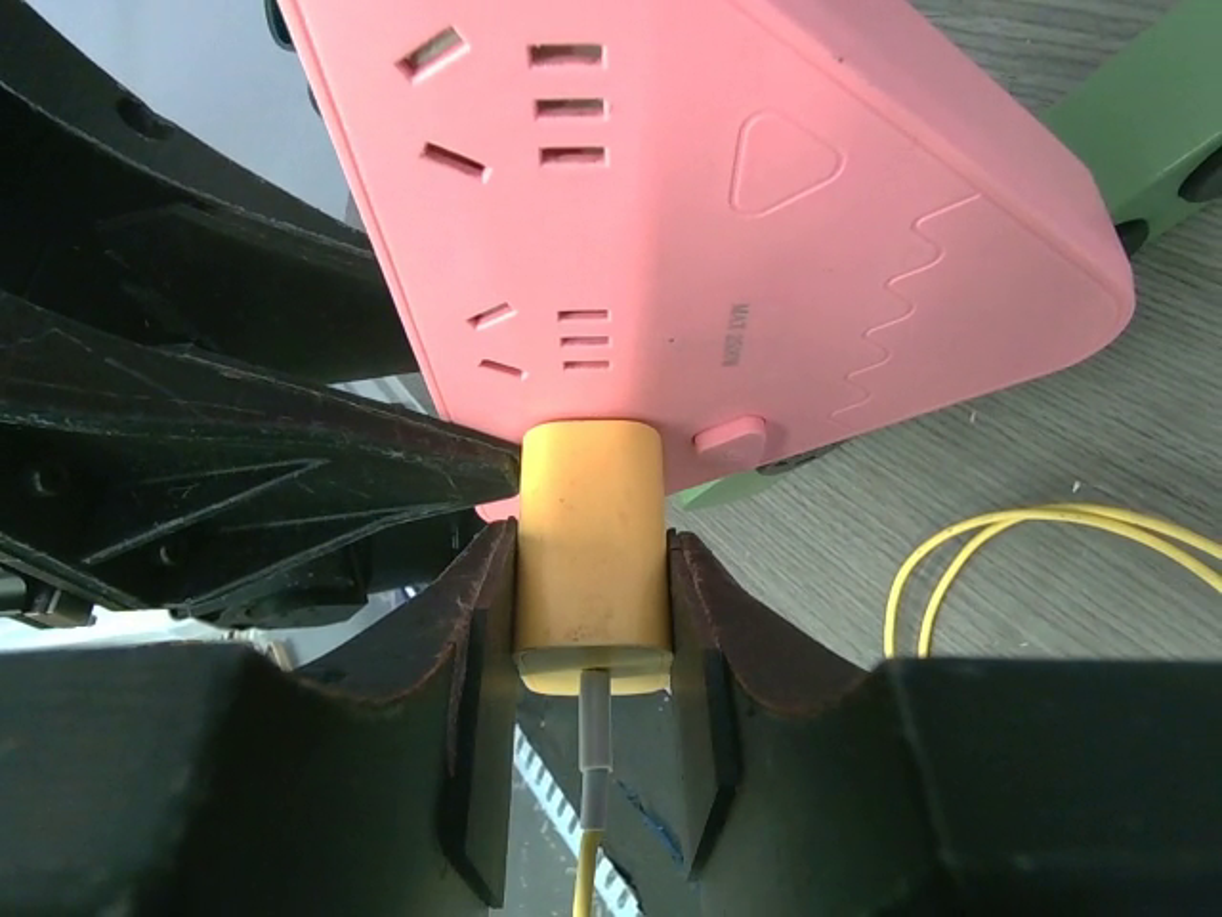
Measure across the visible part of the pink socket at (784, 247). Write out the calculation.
Physical size ≈ 10.6 cm
Opposite edges: (375, 247), (1121, 247)
Size in the image = 1121 − 375 = 746 px
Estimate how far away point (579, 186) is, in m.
0.093
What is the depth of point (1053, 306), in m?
0.112
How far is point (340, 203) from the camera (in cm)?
61.6
